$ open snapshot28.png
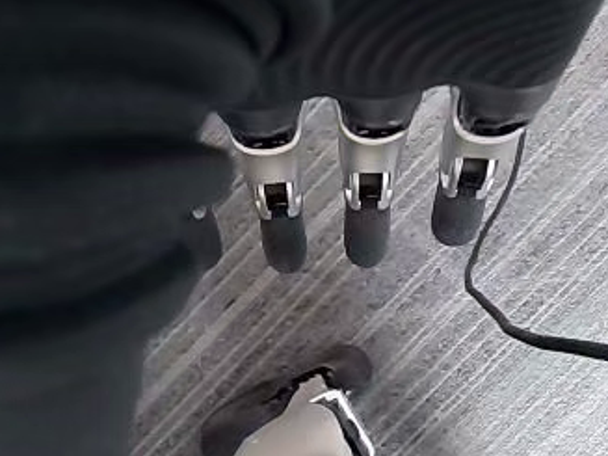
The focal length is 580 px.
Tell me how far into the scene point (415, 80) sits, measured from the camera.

10.7 centimeters

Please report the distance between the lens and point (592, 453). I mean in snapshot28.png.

58.9 centimeters

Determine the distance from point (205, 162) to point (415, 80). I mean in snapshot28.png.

5.0 centimeters

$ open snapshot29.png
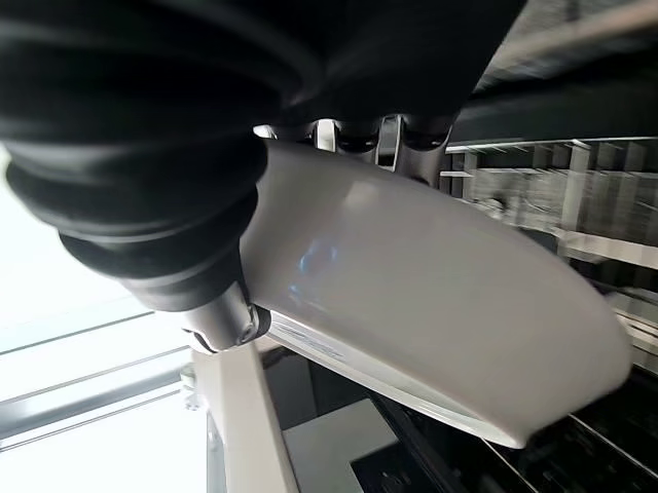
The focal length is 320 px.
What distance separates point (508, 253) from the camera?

8.5 centimeters

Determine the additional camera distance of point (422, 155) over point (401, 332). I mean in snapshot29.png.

5.1 centimeters

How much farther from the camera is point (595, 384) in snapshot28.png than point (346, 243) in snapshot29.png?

50.8 centimeters

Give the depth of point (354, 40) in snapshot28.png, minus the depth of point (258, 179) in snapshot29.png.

2.2 centimeters

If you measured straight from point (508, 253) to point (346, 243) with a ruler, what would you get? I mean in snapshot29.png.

4.2 centimeters

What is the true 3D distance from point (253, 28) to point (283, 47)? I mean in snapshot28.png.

1.4 centimeters

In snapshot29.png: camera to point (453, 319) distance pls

9.0 centimeters

